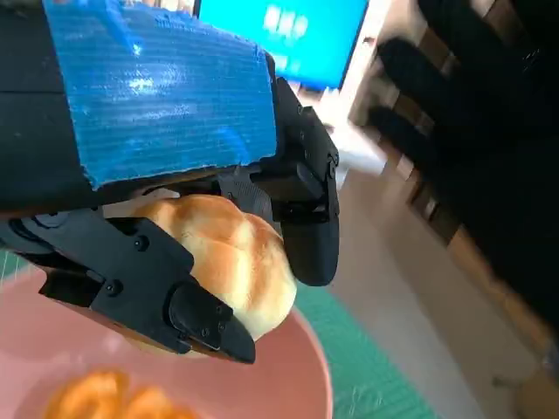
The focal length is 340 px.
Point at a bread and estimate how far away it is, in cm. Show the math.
Location: (241, 265)
Edge pixels: (180, 198), (289, 310)
Size in pixels = sqrt((289 - 180)**2 + (310 - 198)**2) = 156 px
Actual size ~ 6.2 cm
Depth = focal length * actual size / size in pixels = 340 * 6.2 / 156 = 13.5 cm
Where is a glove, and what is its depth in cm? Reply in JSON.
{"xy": [487, 156], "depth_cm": 15.1}
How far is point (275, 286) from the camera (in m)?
0.132
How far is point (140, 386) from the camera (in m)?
0.220
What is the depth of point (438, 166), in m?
0.173
